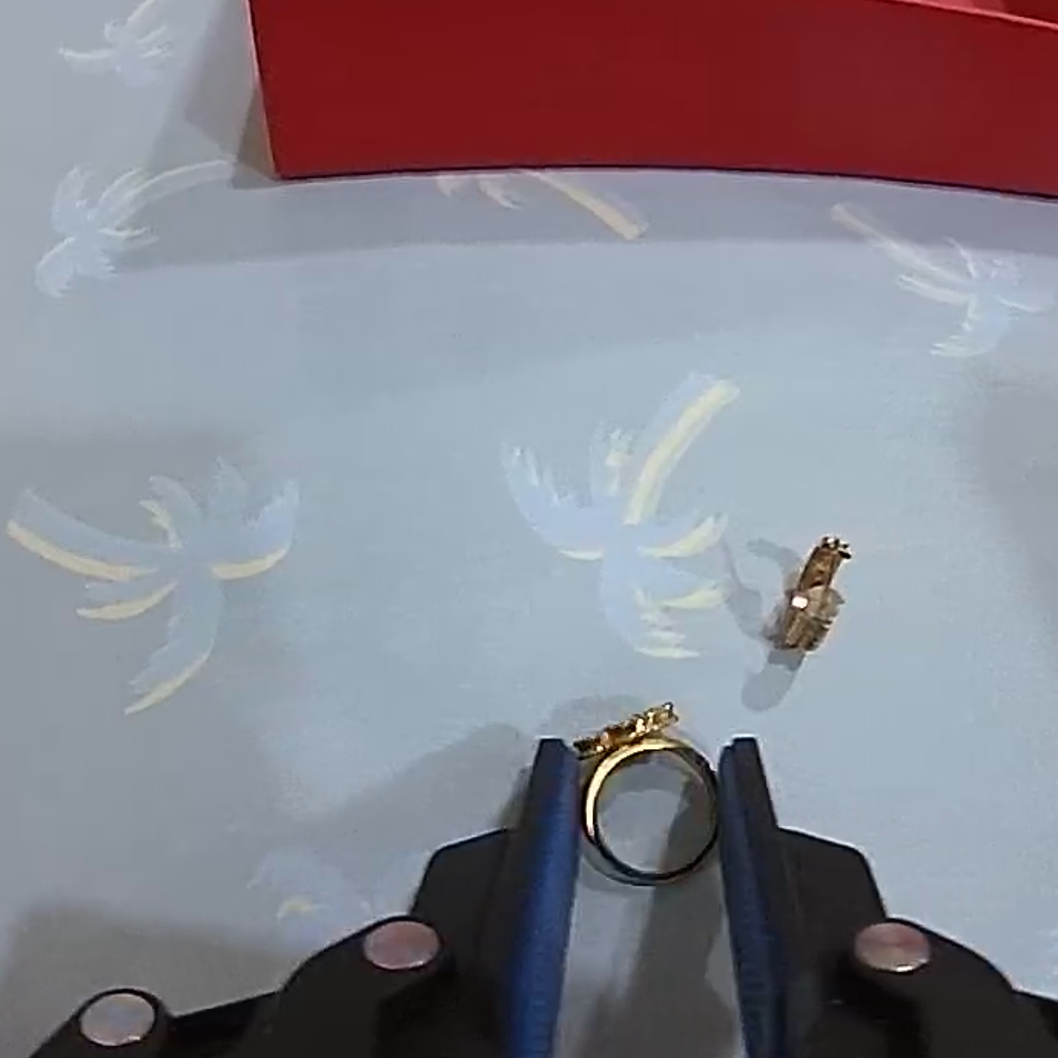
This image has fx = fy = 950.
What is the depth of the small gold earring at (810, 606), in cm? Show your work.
Real size ~ 1.8 cm
Edges: (791, 650), (841, 541)
Size in the image = sqrt((841 - 791)**2 + (650 - 541)**2) = 120 px
Distance = focal length * real size / size in the image = 950 * 1.8 / 120 = 14.2 cm
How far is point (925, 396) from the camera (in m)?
0.176
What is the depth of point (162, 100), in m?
0.197
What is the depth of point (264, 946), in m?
0.109
